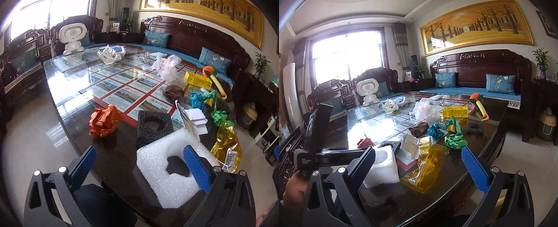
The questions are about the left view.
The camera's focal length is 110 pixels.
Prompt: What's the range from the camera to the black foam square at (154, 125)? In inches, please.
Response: Roughly 8.4 inches.

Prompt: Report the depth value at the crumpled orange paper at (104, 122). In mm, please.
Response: It's about 161 millimetres away.

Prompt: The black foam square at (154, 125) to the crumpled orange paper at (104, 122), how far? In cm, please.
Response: My estimate is 10.0 centimetres.

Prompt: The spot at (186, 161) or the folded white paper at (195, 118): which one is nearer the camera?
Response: The spot at (186, 161) is nearer.

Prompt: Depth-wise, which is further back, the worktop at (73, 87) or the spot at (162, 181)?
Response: The worktop at (73, 87) is the farther one.

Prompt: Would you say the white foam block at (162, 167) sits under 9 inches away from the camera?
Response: yes

